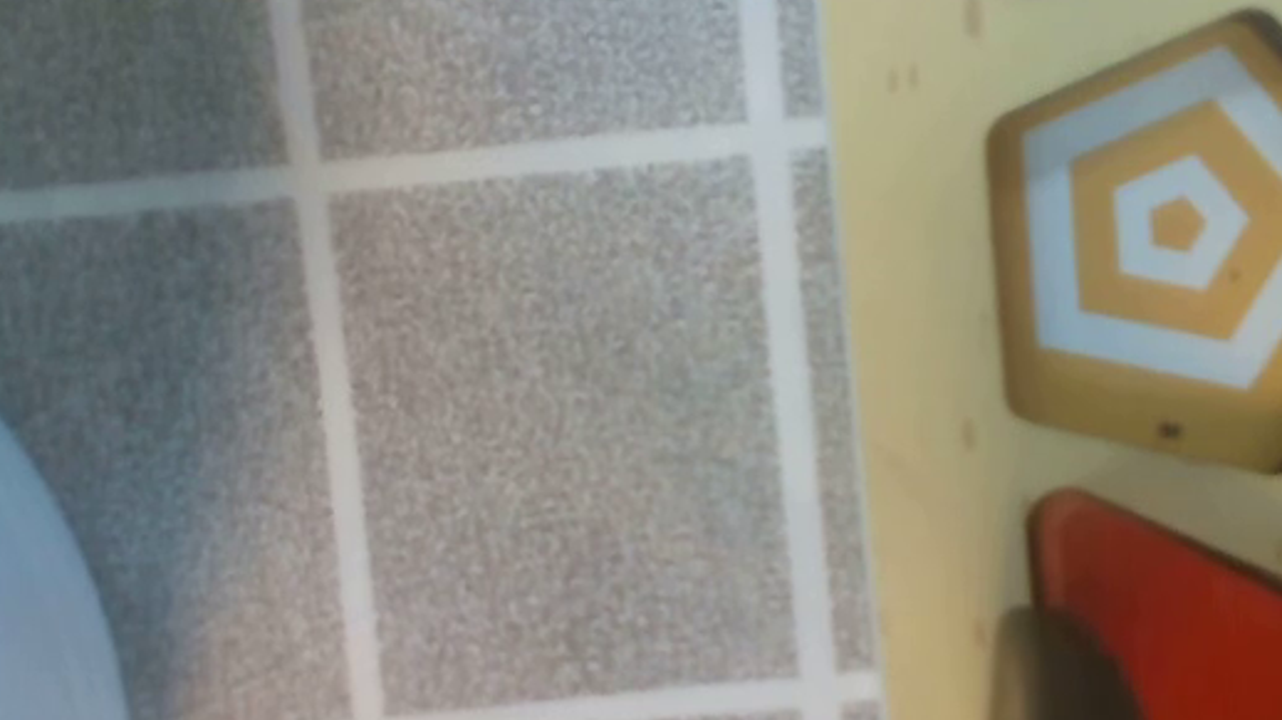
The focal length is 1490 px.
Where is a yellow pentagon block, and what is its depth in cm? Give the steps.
Pixel: (1213, 243)
Edge pixels: (1196, 32), (1236, 463)
Apparent span = √((1236 - 1196)² + (463 - 32)²) = 433 px
Actual span ≈ 3.6 cm
Depth = focal length · actual span / apparent span = 1490 · 3.6 / 433 = 12.4 cm
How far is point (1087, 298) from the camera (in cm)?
12.8
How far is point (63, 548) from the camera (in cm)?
11.9
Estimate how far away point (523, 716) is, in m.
0.132
